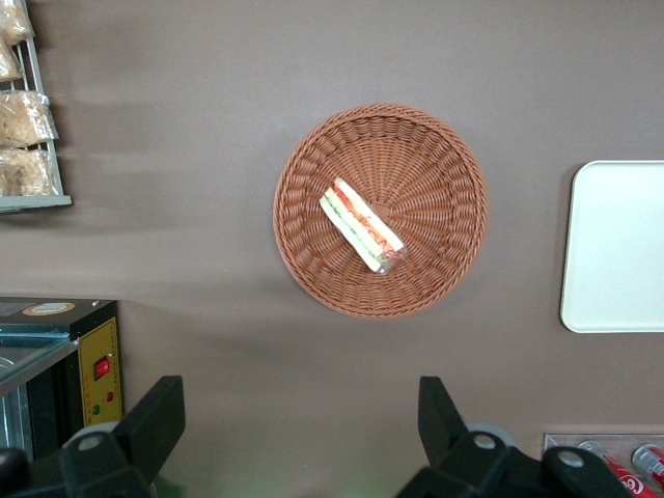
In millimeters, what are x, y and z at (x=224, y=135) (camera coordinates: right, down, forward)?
(-161, -174, 585)

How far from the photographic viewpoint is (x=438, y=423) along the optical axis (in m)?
0.119

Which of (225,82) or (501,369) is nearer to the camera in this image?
(225,82)

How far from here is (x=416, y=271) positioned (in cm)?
60.3

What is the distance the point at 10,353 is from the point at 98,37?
435mm

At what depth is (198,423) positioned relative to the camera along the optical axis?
0.658m

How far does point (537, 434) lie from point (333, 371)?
14.09 inches

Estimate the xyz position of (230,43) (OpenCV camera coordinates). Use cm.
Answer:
(-14.7, -29.9, 56.5)

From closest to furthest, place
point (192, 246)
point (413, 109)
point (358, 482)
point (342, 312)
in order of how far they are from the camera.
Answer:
point (413, 109), point (342, 312), point (192, 246), point (358, 482)

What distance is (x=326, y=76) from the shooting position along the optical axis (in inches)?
22.56

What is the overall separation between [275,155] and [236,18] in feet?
0.639

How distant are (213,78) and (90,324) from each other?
38.5 cm

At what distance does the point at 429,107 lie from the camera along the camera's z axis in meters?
0.581

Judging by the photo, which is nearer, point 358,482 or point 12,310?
point 12,310

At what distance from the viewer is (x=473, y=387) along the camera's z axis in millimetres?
651

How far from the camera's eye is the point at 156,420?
12.6 centimetres

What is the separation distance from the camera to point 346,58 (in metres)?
0.569

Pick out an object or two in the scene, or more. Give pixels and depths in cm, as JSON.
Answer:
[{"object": "wicker basket", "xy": [457, 265], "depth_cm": 57.1}]
